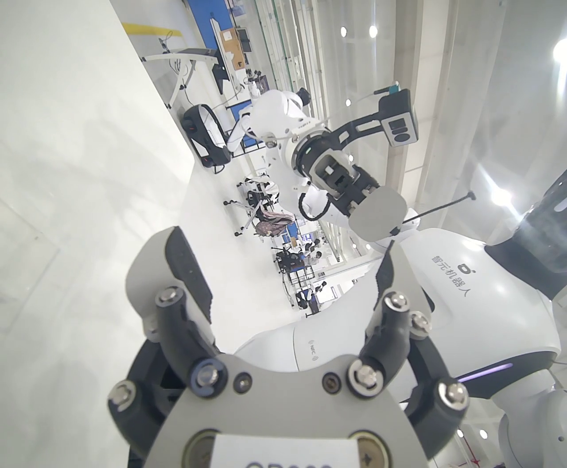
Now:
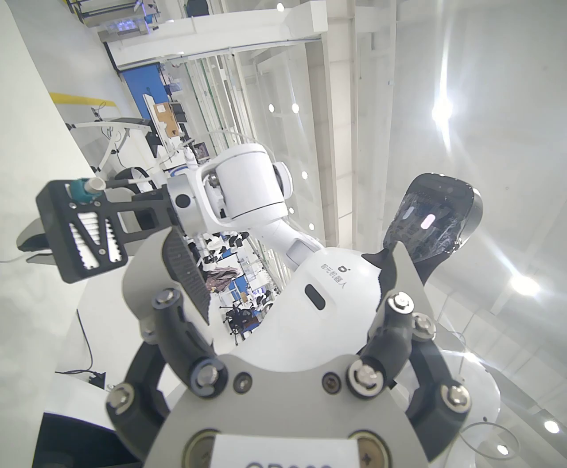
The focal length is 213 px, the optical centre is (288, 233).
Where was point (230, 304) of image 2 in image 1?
[281, 246]
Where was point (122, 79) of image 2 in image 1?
[186, 5]
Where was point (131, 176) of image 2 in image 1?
[198, 114]
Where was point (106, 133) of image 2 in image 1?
[173, 66]
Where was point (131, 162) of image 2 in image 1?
[197, 99]
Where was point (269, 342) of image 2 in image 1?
[353, 331]
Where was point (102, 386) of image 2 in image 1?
hidden
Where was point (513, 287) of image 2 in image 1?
out of view
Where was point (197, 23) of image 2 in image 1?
out of view
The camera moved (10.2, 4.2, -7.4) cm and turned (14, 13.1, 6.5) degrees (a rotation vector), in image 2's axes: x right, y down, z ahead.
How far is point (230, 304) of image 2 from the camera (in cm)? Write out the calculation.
In image 1: (281, 246)
Lens distortion: small
Without the rotation = (281, 246) rotated by (-14, -13.1, -6.5) degrees = (234, 305)
Parallax in x = 234 - 230 = 4 px, too small to triangulate
Estimated depth ≈ 537.8 cm
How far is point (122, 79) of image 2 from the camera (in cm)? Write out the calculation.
In image 1: (186, 5)
Lens distortion: too large to triangulate
Estimated depth ≈ 433.6 cm
